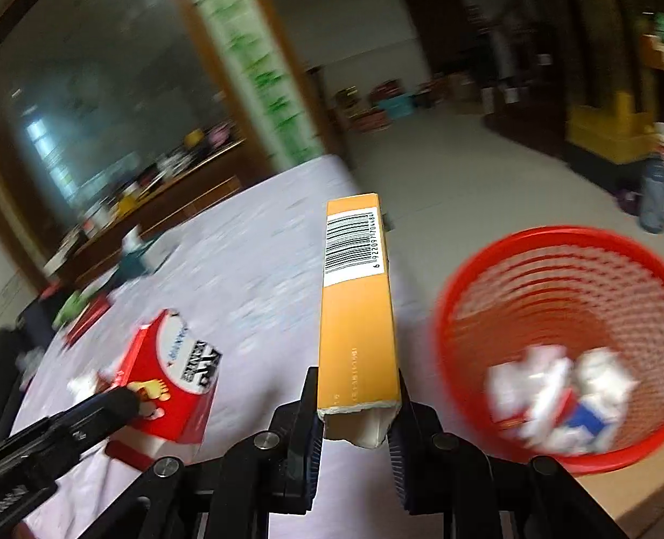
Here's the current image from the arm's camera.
Length of the straight line joining pixel (312, 135) and pixel (413, 21)? Measure in m. Leave out the unit. -> 3.80
pixel (498, 41) or pixel (456, 238) nearer to camera -> pixel (456, 238)
Locate a long orange box with one point. If it isn't there, say "missing". -> (357, 308)
